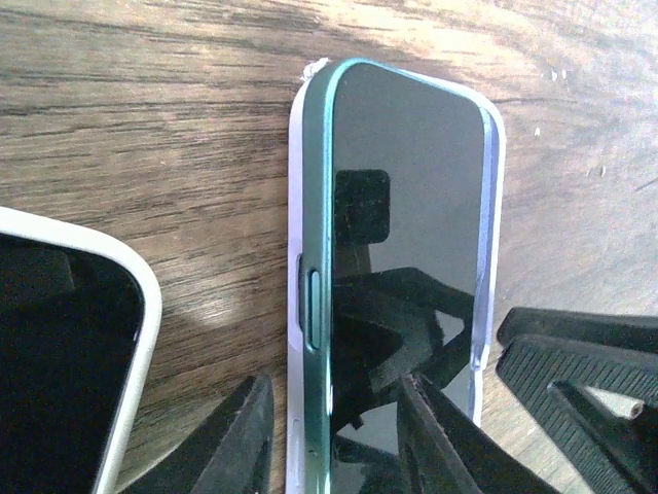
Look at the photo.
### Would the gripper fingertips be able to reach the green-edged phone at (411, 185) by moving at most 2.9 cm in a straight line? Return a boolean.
false

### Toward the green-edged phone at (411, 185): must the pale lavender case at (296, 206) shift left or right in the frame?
right

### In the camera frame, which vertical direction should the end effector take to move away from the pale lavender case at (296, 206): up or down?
down

